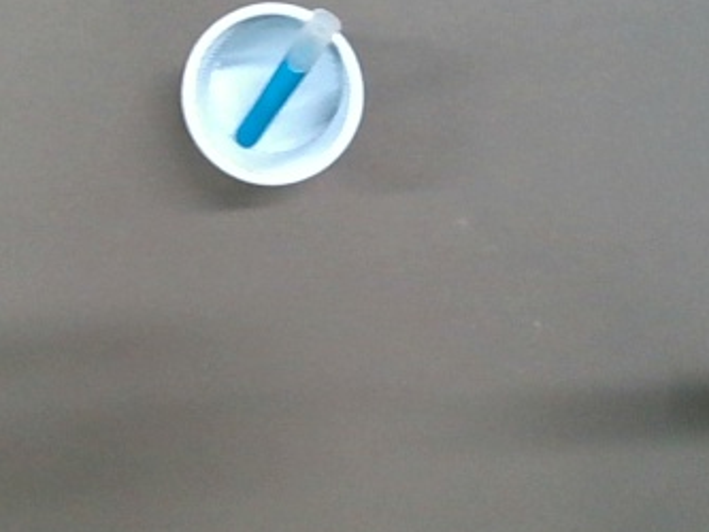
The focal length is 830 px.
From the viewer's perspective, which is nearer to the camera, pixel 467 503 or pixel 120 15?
pixel 120 15

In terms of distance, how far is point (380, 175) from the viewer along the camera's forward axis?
530 millimetres

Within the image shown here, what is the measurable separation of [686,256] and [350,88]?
26.7 cm

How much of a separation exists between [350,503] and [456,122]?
0.892 ft

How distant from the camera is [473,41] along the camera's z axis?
515 mm

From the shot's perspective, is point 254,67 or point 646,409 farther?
point 646,409

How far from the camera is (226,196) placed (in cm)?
52.4

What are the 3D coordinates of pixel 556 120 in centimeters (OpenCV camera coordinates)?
(12.2, -9.0, 53.1)

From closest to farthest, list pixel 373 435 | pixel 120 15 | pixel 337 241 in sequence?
pixel 120 15, pixel 337 241, pixel 373 435

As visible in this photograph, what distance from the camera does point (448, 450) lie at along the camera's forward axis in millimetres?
581

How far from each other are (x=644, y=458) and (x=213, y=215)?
34.0 centimetres

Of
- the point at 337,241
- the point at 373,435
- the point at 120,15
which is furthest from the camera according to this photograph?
the point at 373,435

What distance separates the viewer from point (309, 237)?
535 mm

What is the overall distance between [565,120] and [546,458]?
0.756ft

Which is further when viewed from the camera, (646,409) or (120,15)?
(646,409)

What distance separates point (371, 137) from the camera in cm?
52.3

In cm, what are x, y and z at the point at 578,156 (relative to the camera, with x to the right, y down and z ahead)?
(13.7, -6.8, 53.8)

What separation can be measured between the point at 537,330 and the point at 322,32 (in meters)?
0.26

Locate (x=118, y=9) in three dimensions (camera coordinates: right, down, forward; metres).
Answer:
(-0.144, -0.156, 0.490)

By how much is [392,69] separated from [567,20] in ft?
0.35

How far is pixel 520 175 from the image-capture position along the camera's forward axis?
21.18 inches

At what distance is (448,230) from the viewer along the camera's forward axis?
542mm

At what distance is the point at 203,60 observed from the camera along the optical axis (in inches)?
16.53
